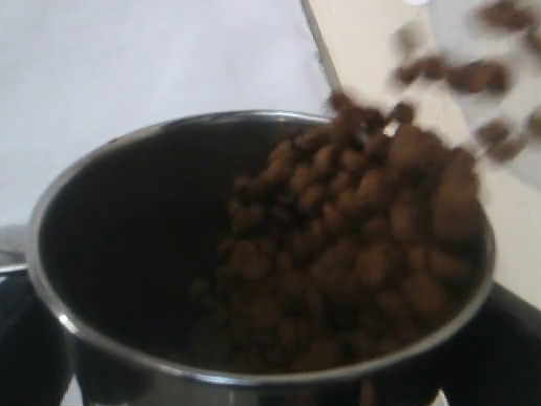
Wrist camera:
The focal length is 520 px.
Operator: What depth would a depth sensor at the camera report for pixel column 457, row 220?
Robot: approx. 103 mm
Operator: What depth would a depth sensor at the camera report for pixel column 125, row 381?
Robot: approx. 72 mm
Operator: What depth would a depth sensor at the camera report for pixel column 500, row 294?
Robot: approx. 99 mm
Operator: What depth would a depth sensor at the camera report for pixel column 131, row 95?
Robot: approx. 477 mm
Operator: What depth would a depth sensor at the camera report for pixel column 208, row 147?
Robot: approx. 135 mm
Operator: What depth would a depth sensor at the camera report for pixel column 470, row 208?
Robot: approx. 103 mm
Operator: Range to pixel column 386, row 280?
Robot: approx. 105 mm
